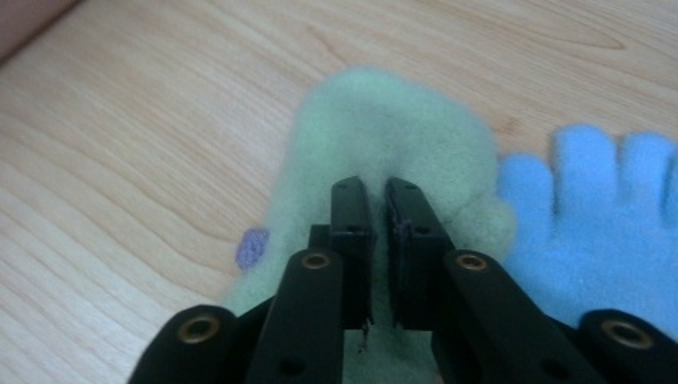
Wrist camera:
Which is further into the scene, the spot at pixel x=251, y=53 or the sky-blue fleece glove at x=592, y=216? -> the spot at pixel x=251, y=53
At what distance from the camera does the spot at pixel x=514, y=239 appear? No need to be exact. Don't use digits. -> ten centimetres
what is distance of the spot at pixel x=47, y=239 to the camera
No need to be exact. Don't use digits. -> twelve centimetres
The spot at pixel x=670, y=103 or the fuzzy pale-green fleece glove at x=382, y=127: which one is nearer the camera? -> the fuzzy pale-green fleece glove at x=382, y=127
Of the spot at pixel x=526, y=48 and the spot at pixel x=74, y=341, which sits deeper in the scene? -> the spot at pixel x=526, y=48
camera to the spot at pixel x=34, y=82 distance pls
No need to be exact. Don't use digits. -> fifteen centimetres
